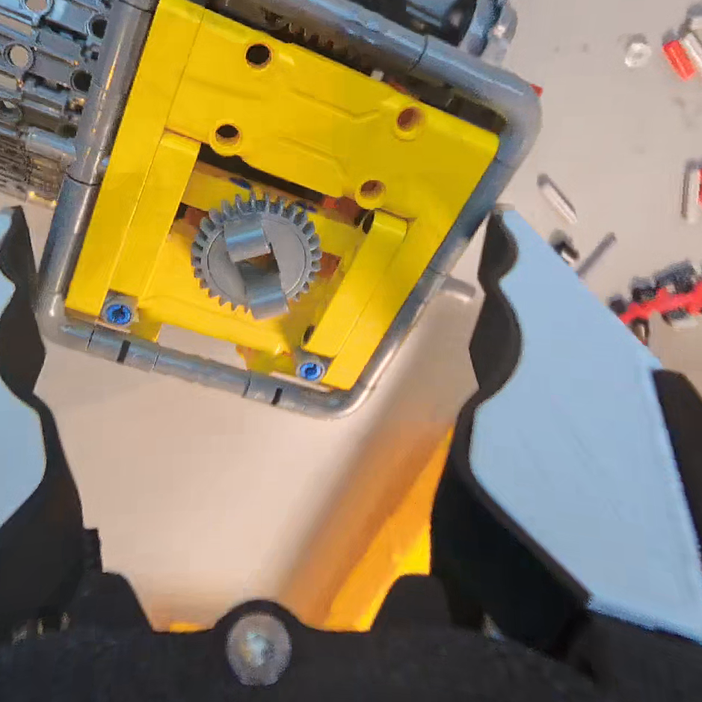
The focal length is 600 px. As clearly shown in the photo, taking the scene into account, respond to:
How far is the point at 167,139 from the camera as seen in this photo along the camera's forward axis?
0.360 ft

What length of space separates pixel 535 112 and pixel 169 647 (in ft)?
0.362

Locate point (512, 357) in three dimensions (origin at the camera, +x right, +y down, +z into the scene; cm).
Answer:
(2.3, 0.0, 9.7)

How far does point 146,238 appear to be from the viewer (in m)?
0.121

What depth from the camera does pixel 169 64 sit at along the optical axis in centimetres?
10.0

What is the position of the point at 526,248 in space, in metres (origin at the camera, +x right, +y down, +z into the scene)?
(0.032, -0.021, 0.117)

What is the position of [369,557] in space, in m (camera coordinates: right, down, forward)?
(0.005, 0.104, 0.344)

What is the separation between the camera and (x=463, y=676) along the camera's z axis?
0.186 ft

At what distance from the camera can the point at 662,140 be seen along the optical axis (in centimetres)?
24.7

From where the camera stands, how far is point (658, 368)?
0.095 m

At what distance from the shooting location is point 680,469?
0.081 m

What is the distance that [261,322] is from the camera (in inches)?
5.60

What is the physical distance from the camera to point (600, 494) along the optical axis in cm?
7.7
